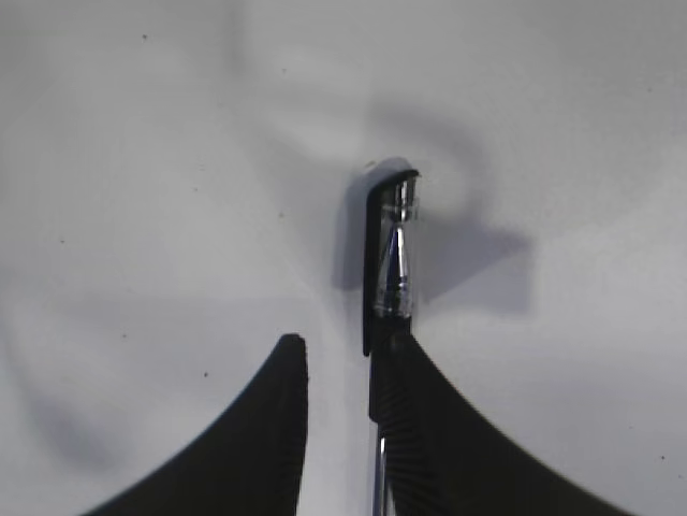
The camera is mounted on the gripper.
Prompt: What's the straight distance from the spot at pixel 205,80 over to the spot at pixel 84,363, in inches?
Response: Close to 3.7 inches.

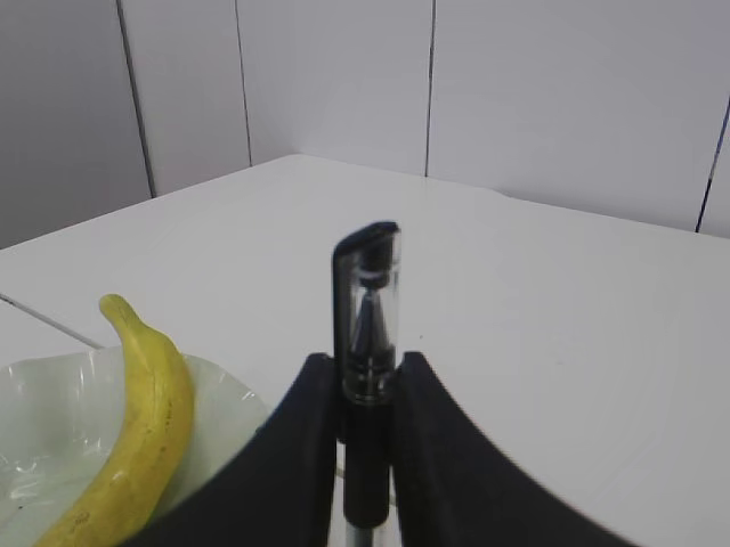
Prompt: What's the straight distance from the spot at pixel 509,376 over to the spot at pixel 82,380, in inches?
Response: Close to 12.3 inches.

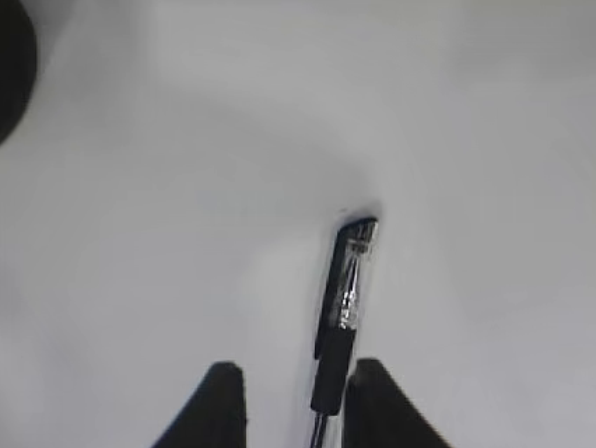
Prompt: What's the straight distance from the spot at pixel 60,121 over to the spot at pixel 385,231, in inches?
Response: Close to 4.8 inches.

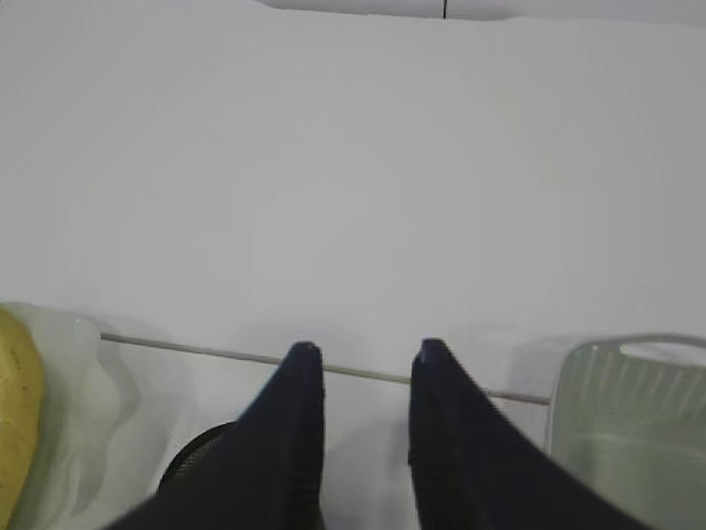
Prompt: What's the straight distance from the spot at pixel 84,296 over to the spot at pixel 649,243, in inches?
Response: Close to 19.8 inches.

